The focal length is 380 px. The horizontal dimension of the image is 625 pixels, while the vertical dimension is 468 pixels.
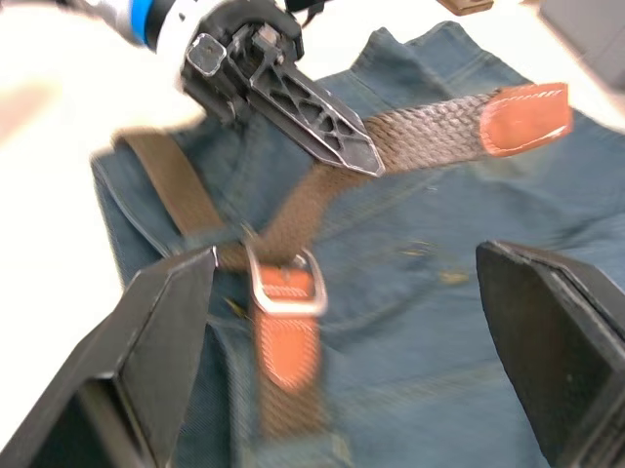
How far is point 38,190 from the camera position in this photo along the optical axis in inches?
10.13

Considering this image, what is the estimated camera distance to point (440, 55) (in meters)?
0.421

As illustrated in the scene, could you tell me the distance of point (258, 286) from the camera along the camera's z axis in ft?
0.622

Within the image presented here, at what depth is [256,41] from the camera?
177mm

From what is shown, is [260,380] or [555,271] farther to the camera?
[260,380]

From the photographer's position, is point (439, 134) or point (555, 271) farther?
point (439, 134)

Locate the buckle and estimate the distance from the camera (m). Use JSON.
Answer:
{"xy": [284, 285], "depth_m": 0.196}

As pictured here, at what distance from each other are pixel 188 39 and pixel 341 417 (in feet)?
0.651

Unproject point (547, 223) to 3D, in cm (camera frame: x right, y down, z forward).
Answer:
(18.6, -0.4, 30.4)

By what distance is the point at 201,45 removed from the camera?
0.173 metres

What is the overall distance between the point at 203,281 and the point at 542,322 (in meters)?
0.074

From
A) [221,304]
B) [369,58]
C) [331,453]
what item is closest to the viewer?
[331,453]

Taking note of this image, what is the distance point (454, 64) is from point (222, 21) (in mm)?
322

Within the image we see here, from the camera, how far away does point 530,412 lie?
0.076 m

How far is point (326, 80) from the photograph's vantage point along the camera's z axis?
1.202 feet

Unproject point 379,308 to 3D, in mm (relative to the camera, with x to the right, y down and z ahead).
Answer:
(40, 49, 238)

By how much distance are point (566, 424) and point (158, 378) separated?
2.83 inches

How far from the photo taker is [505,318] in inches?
3.40
